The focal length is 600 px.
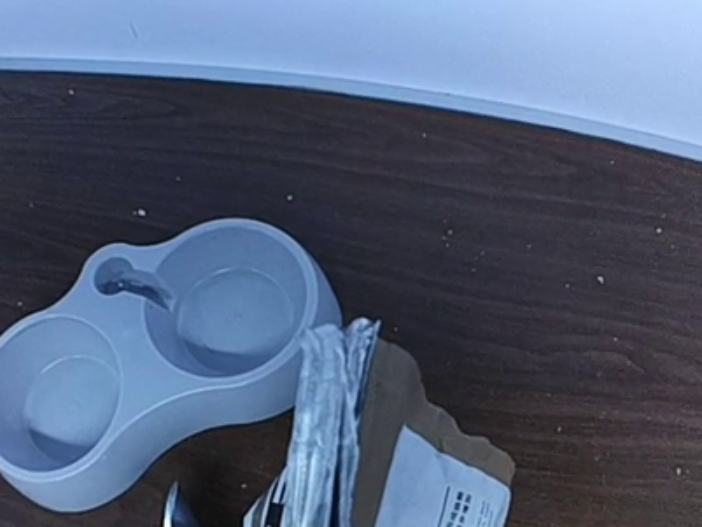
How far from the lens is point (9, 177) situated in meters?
0.553

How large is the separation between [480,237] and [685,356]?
206mm

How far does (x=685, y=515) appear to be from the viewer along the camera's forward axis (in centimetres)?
37.8

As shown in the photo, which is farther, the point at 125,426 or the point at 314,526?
the point at 125,426

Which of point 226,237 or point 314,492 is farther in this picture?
point 226,237

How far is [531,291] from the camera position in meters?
0.475

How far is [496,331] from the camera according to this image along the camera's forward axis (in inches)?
18.08

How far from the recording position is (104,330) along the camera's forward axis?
41.1cm

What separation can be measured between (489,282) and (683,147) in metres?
0.280

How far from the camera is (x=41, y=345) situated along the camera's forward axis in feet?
1.401

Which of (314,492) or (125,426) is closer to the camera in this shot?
(314,492)

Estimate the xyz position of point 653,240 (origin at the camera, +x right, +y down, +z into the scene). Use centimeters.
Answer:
(27.7, -2.1, 49.6)

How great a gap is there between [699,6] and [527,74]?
183 millimetres

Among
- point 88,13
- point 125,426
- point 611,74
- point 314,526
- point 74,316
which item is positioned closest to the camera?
point 314,526

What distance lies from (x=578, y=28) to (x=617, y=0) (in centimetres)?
4.7

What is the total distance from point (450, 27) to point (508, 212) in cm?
18.2

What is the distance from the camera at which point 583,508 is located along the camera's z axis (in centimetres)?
38.8

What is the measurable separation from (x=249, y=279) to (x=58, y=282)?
0.181 m

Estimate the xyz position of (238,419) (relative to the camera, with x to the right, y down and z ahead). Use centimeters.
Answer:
(-8.2, 11.5, 42.1)

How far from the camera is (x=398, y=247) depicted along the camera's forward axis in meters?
0.498

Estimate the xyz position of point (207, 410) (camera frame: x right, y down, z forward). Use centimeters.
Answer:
(-10.1, 10.4, 40.4)

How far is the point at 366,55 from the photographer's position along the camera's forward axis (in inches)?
22.52

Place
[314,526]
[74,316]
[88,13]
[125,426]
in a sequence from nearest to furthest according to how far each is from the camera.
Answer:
[314,526], [125,426], [74,316], [88,13]
